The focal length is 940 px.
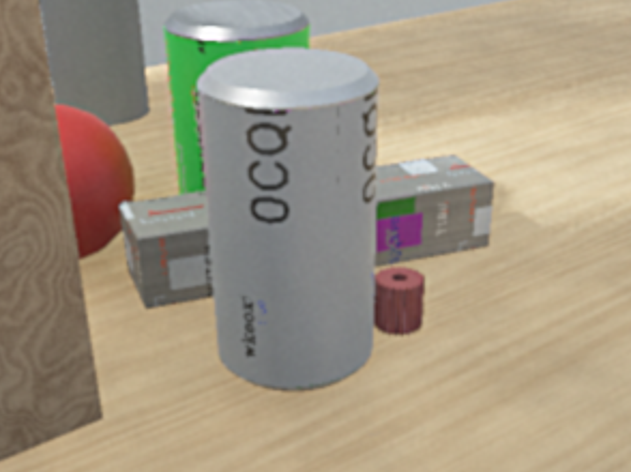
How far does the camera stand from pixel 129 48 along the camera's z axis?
0.67 m

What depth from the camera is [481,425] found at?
0.35m

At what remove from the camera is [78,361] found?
1.130 feet

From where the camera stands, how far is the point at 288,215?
1.111 feet

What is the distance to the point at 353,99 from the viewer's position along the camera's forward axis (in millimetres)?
330

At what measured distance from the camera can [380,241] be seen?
0.47 meters

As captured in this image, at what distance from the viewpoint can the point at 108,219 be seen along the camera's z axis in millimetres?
459

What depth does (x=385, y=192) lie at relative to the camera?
18.37 inches
